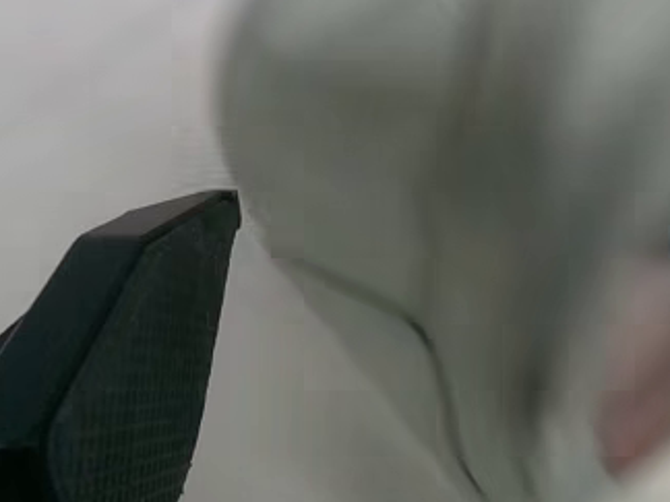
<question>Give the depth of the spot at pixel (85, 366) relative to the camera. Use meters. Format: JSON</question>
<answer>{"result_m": 0.067}</answer>
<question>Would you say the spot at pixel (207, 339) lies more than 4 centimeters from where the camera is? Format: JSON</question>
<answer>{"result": true}</answer>
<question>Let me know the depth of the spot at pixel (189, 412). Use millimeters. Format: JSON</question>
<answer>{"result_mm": 90}</answer>
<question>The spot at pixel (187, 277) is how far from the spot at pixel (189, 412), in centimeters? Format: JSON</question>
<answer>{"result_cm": 1.4}</answer>
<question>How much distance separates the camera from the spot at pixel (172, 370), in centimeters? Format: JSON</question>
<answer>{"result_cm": 8.4}</answer>
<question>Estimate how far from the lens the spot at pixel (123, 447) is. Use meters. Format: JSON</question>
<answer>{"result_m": 0.073}</answer>
